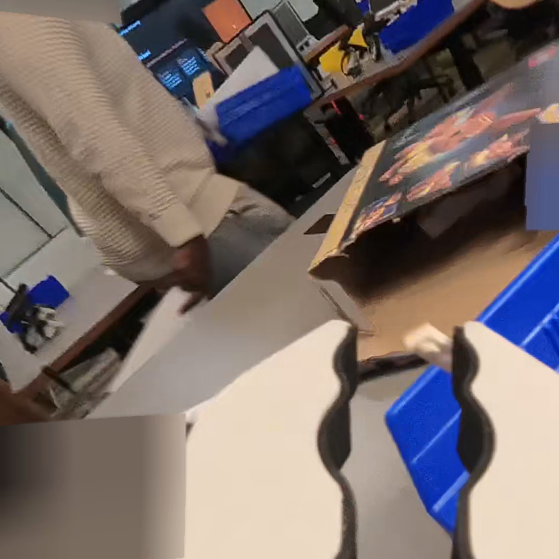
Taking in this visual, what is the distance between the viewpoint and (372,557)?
0.308 metres

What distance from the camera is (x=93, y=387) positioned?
357.9 centimetres

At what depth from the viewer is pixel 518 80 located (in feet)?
1.894

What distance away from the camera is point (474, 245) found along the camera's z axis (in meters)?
0.521

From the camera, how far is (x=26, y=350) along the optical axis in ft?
7.579
